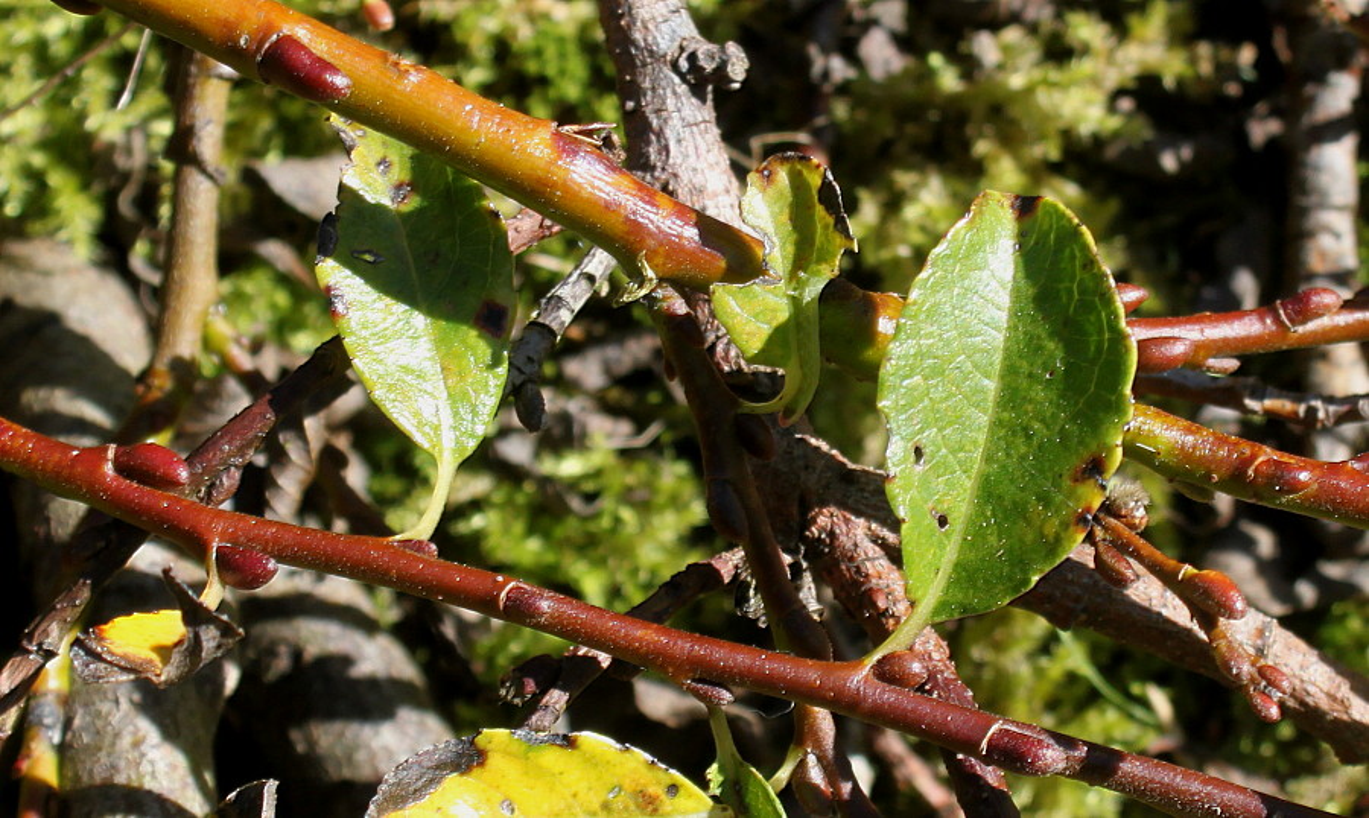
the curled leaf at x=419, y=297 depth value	4.7 inches
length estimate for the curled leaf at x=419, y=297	1.1 inches
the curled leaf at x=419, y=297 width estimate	0.5 inches
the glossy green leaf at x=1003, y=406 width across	0.6 inches
